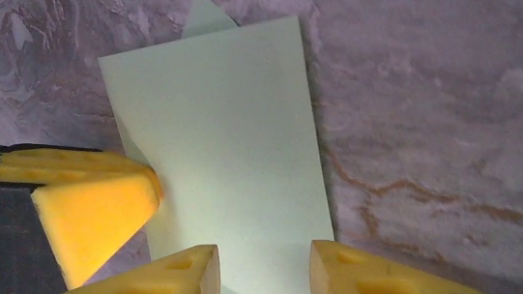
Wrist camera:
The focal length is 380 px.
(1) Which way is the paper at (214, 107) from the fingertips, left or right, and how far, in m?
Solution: left: 0.016 m
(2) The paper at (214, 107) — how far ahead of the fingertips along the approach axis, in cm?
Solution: 4.1 cm
